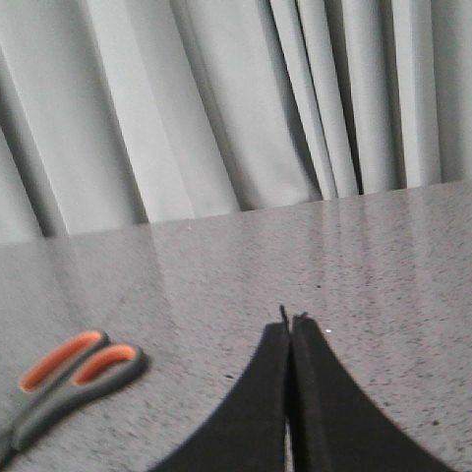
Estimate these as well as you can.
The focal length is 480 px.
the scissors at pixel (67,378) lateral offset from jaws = Left: 0.145 meters.
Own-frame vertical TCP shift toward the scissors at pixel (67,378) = Down.
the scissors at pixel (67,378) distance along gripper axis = 0.164 meters.
